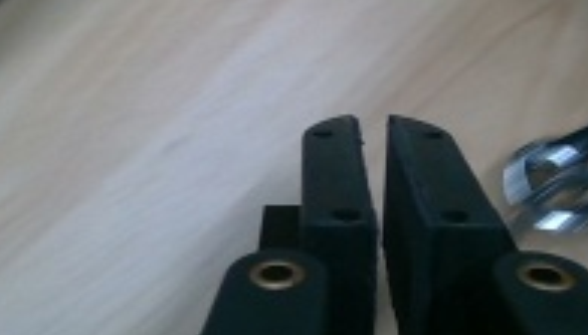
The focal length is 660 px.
### Out of point x=91, y=233 and point x=200, y=31, which one is the farther away?
point x=200, y=31

### Out of point x=577, y=76 and point x=119, y=321, which one is the farther away?
point x=577, y=76

### Out of point x=556, y=273 and point x=200, y=209, which one is the farther away?
point x=200, y=209

### Tell me the distance from the viewpoint to point x=493, y=82.
0.134 m

